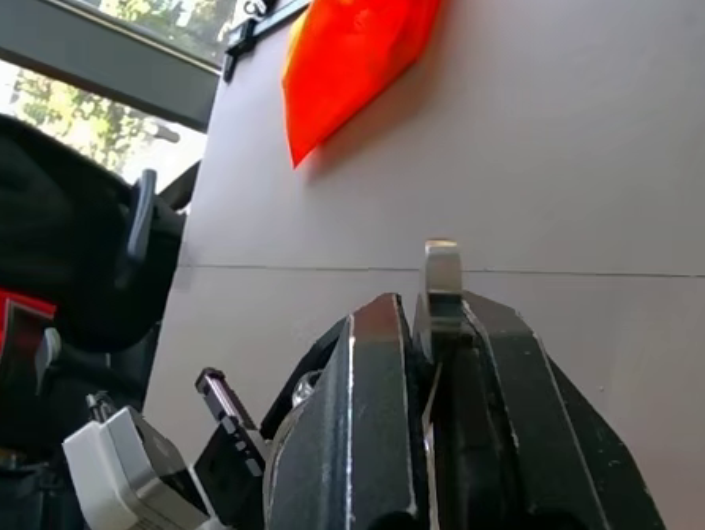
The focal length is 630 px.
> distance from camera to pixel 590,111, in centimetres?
I'd estimate 30.0 cm.
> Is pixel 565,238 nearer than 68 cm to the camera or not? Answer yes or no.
yes
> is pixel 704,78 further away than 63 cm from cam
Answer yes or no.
no
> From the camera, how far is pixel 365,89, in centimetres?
Somewhere near 43.7 cm.
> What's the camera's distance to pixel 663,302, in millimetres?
That's 250 mm.
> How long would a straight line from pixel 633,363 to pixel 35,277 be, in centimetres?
It's about 95.0 cm.
